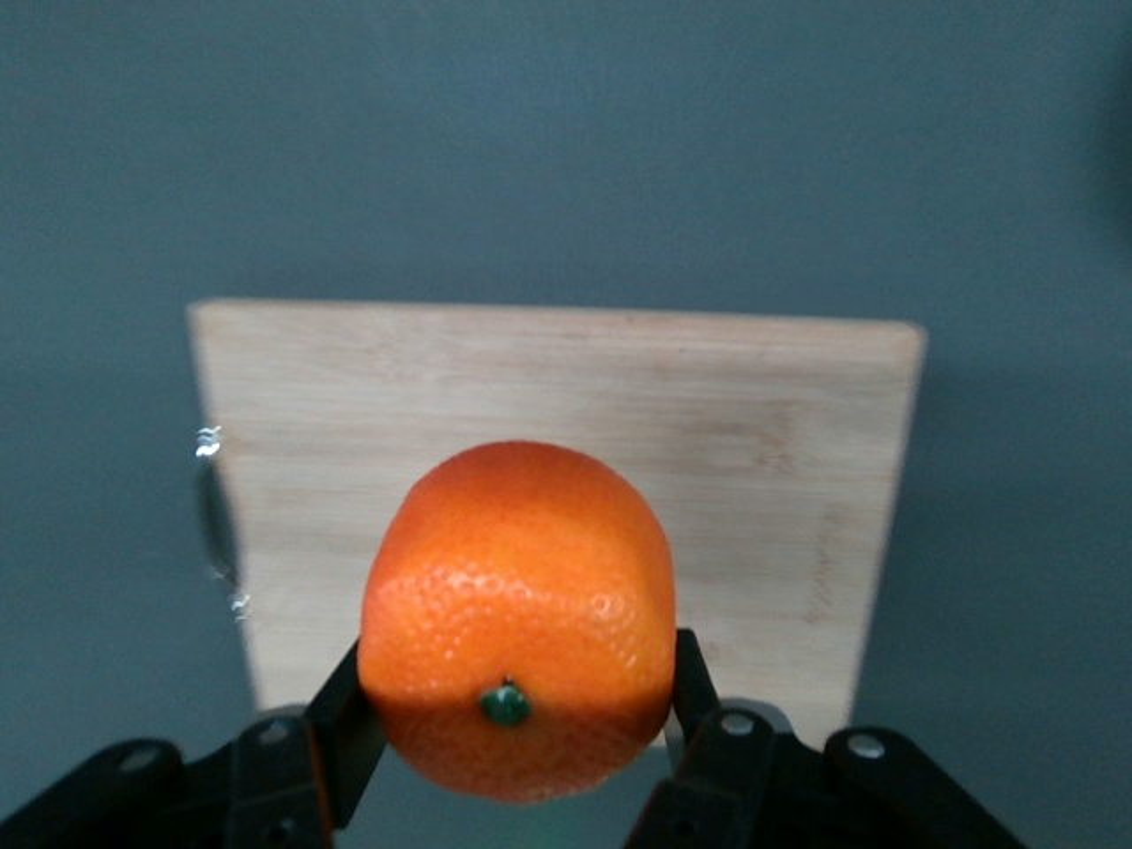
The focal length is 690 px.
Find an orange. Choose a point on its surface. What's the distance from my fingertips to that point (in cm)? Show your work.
Where the fingertips would meet: pixel (528, 691), depth ~ 16.4 cm
Orange: pixel (519, 614), depth ~ 12.2 cm
Ahead = object depth - fingertip depth = 12.2 - 16.4 = -4.2 cm
Right of the fingertips ~ 0.1 cm
Down from the fingertips ~ -3.0 cm
Distance = sqrt(ahead**2 + right**2 + down**2) = sqrt((-4.2)**2 + 0.1**2 + (-3.0)**2) = 5.2 cm
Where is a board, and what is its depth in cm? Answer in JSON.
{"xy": [780, 444], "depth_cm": 31.7}
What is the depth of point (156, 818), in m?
0.102
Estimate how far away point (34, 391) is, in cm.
35.0
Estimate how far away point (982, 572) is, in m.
0.347
